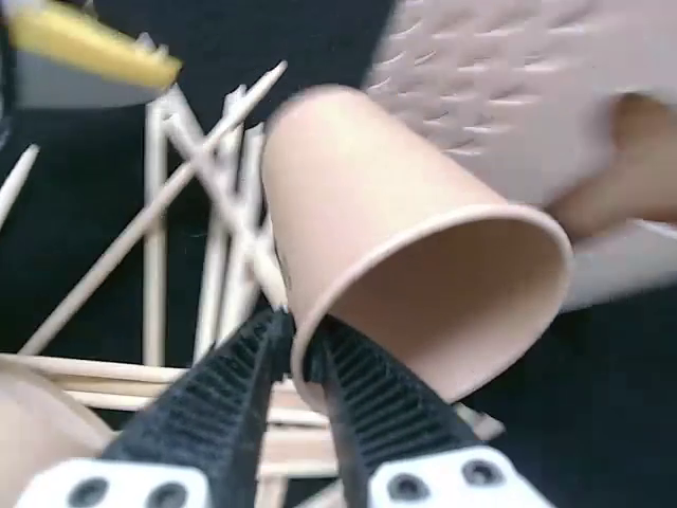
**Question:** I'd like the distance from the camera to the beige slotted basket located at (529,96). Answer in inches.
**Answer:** 6.0

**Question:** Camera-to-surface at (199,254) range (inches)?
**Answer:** 8.3

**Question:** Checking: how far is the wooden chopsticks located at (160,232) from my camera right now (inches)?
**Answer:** 8.3

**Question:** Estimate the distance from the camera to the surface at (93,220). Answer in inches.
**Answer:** 8.2

